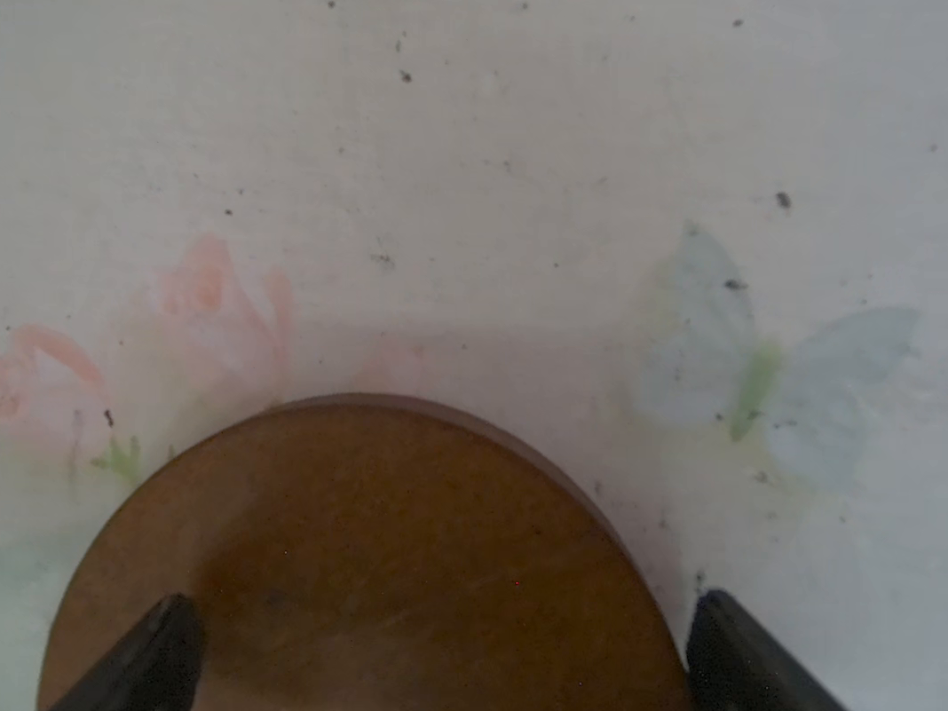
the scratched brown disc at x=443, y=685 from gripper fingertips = 0.7 cm.
